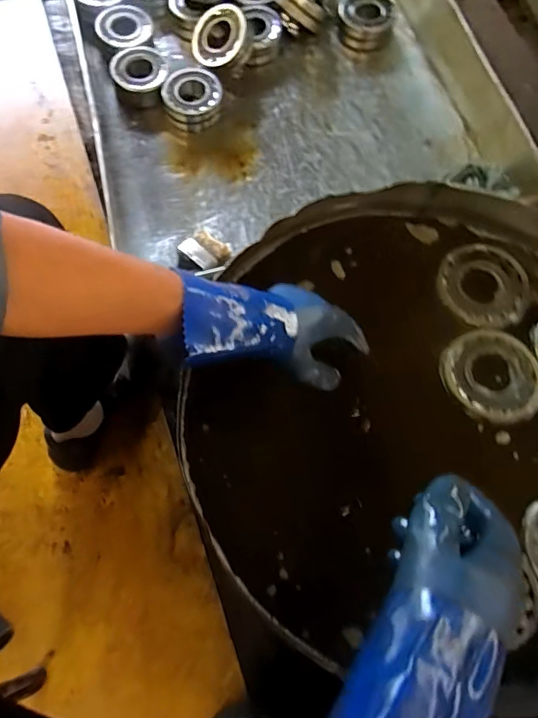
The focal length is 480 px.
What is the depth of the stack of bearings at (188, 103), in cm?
97.5
